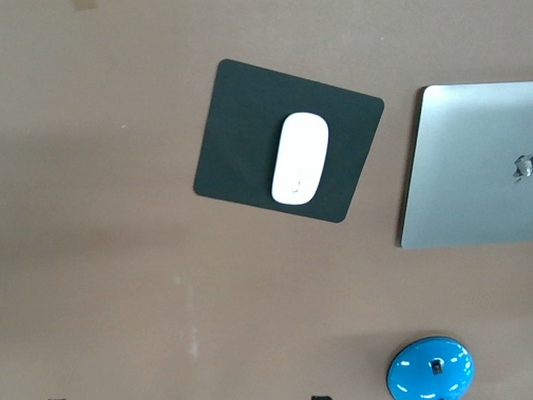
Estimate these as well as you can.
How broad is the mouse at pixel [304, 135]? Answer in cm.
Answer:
Best guess: 5.8 centimeters.
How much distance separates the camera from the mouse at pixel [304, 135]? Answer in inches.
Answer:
I'd say 19.1 inches.
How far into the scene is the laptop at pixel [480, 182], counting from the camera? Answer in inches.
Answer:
21.0 inches or so.
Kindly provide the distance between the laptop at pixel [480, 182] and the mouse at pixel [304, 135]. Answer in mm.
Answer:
Just about 253 millimeters.
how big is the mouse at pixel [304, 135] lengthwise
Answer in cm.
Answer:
I'd put the mouse at pixel [304, 135] at 11.2 centimeters.
